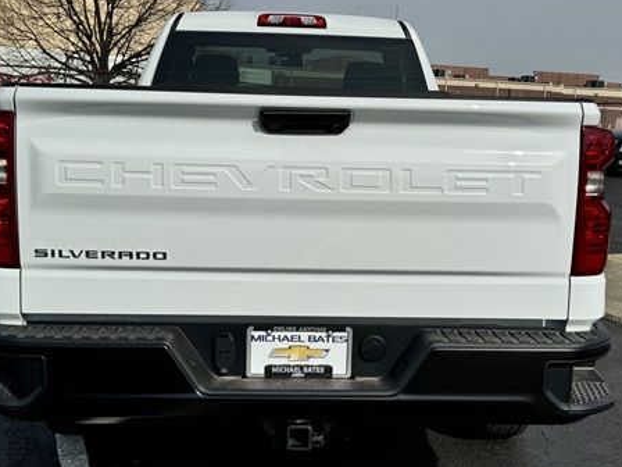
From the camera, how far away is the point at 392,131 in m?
2.69

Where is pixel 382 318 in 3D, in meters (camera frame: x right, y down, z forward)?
(0.26, 0.31, 2.77)

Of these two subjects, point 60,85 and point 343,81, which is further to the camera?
point 343,81

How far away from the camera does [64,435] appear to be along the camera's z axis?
12.7ft

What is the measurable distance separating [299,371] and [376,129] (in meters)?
0.92

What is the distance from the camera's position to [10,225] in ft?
8.68

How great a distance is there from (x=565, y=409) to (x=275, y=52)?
2809 millimetres

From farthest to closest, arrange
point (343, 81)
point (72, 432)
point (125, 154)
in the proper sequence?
point (343, 81) → point (72, 432) → point (125, 154)

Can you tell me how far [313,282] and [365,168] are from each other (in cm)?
45

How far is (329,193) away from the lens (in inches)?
106

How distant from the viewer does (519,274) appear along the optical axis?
109 inches

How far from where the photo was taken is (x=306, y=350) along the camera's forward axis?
279cm

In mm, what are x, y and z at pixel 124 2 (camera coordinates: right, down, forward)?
(-5759, -7133, 23370)

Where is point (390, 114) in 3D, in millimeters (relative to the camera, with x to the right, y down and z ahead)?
(282, -420, 2675)

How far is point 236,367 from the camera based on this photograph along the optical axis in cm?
277

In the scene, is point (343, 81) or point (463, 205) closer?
point (463, 205)

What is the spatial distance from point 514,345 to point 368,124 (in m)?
0.94

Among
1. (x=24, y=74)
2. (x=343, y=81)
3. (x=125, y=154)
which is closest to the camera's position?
(x=125, y=154)

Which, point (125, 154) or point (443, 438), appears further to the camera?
point (443, 438)

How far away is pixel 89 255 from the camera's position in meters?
2.67

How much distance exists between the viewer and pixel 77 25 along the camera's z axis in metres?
23.4

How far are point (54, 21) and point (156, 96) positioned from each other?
23724 mm

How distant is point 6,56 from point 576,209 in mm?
25576
